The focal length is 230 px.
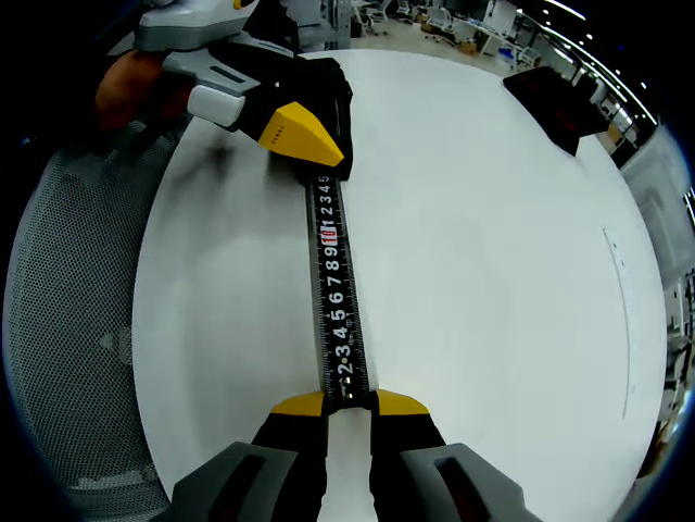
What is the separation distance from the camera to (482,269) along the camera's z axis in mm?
149

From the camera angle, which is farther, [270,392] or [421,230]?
[421,230]

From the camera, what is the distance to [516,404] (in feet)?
0.393

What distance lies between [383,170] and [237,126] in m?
0.118

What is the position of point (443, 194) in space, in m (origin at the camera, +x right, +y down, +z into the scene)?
(0.076, -0.067, 0.167)

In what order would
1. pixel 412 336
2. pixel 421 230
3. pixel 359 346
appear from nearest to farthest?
pixel 359 346 < pixel 412 336 < pixel 421 230

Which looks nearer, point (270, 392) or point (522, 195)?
point (270, 392)

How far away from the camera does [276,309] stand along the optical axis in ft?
0.460

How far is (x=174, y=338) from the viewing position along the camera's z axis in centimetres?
13.2

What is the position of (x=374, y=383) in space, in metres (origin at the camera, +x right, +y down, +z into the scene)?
(0.015, 0.064, 0.128)

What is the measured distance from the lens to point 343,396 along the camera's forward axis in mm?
103

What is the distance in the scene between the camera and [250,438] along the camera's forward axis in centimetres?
11.4

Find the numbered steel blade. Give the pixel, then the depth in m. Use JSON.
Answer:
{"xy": [333, 282], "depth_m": 0.125}

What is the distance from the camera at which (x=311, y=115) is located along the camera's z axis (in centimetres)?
10.8

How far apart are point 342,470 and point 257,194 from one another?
0.211 metres

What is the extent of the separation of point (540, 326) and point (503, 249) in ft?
0.236

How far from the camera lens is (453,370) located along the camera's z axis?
129 millimetres

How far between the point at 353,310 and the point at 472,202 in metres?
0.136
